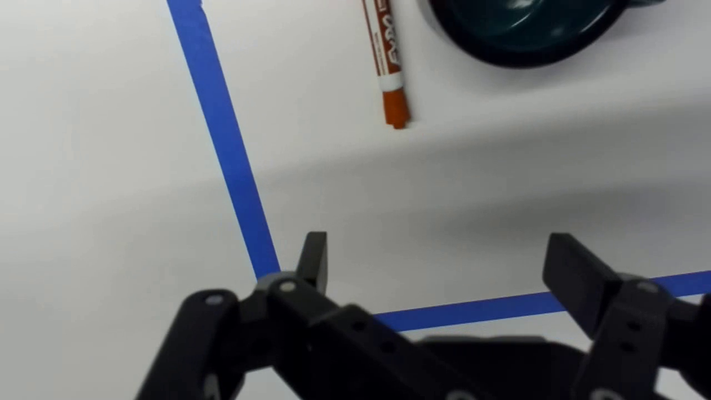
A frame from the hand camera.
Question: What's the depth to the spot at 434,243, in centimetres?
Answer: around 34.3 cm

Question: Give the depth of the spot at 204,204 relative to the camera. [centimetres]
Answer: around 33.6 cm

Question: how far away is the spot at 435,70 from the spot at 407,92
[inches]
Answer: around 0.9 in

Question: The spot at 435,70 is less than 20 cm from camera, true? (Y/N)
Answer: N

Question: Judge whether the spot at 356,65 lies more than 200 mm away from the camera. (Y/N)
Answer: Y

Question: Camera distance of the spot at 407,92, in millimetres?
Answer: around 295 mm

